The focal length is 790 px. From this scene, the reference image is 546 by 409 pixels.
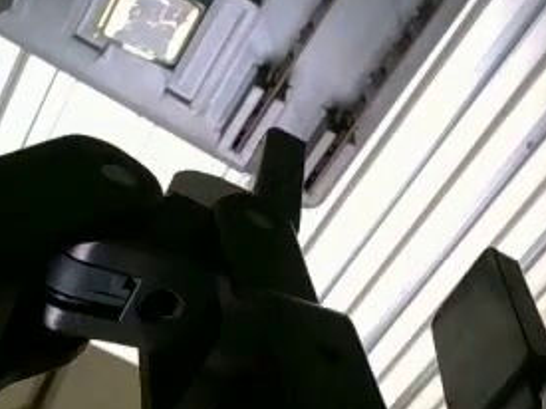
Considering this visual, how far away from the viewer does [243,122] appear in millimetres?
337

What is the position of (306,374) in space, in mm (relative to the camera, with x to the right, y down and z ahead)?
(4, 18, 82)

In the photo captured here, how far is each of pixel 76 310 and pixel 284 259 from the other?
28mm

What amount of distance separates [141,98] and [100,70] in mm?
21

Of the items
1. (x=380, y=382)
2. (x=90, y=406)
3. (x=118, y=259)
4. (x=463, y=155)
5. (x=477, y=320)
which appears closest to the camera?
(x=118, y=259)

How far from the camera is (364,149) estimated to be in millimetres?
367

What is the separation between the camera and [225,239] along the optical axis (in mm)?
108

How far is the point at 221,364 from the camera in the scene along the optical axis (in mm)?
96

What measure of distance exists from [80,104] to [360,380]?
0.307 metres

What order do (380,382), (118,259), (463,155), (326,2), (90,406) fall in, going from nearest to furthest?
1. (118,259)
2. (326,2)
3. (463,155)
4. (380,382)
5. (90,406)

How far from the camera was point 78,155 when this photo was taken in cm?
10.8

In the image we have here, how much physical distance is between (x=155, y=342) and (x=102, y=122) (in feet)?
0.908

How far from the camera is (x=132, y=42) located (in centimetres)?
33.8

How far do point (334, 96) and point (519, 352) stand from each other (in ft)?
0.781

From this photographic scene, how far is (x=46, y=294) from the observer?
0.100m

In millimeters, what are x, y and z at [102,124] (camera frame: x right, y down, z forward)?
(-78, -36, 373)

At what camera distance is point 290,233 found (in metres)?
0.114

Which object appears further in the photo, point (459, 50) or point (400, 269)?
point (400, 269)

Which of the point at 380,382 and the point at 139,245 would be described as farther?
the point at 380,382

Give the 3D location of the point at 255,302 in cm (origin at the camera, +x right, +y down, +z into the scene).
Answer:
(-0.2, 1.2, 9.5)

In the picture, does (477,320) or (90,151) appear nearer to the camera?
(90,151)

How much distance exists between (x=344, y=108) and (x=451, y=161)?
0.059 meters

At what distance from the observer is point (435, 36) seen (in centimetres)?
33.7
